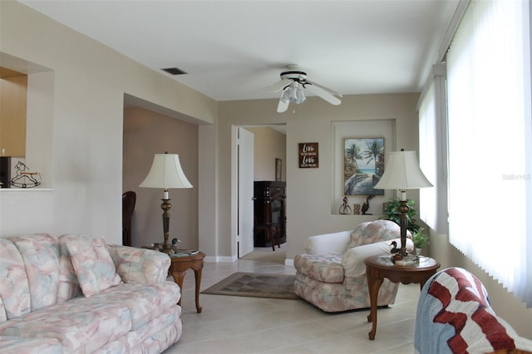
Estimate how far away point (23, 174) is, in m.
3.424
